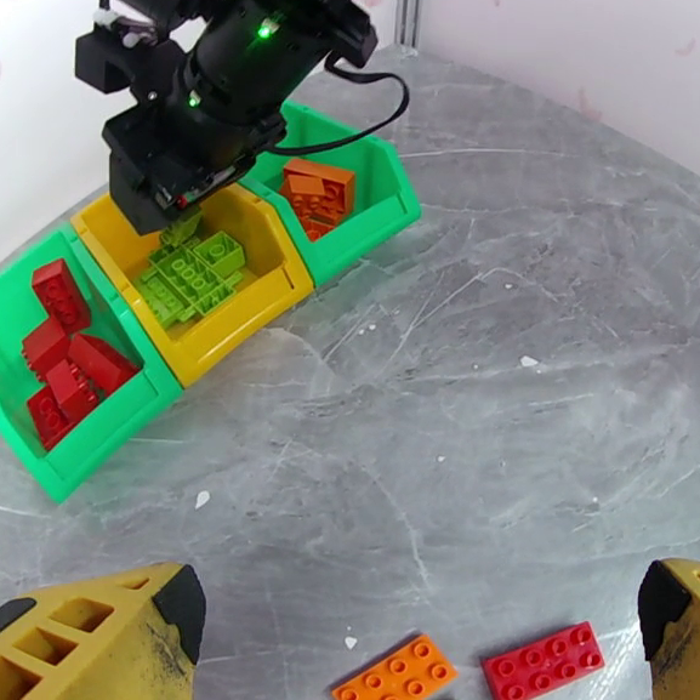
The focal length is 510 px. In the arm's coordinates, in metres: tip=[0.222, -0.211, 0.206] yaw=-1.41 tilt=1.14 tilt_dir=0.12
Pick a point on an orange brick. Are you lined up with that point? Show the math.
Orange brick: pixel (416, 670)
Going straight down, the gripper lands at: (399, 651)
Error right in the picture ≈ 0.009 m
Error up in the picture ≈ -0.011 m
Picture right, in the arm's axes = (cos(yaw), sin(yaw)) = (cos(-1.41), sin(-1.41)) = (0.160, -0.987)
Picture up, in the arm's axes = (-sin(yaw), cos(yaw)) = (0.987, 0.160)
Move = error right × picture right + error up × picture up = 0.009 × (0.160, -0.987) + (-0.011) × (0.987, 0.160) = (-0.009, -0.011) m
New position = tip + move = (0.222, -0.211) + (-0.009, -0.011) = (0.213, -0.222) m
Length of the move = √((-0.009)² + (-0.011)²) = 0.014 m
Lined up (within 0.02 m)? 0.014 < 0.02, so yes
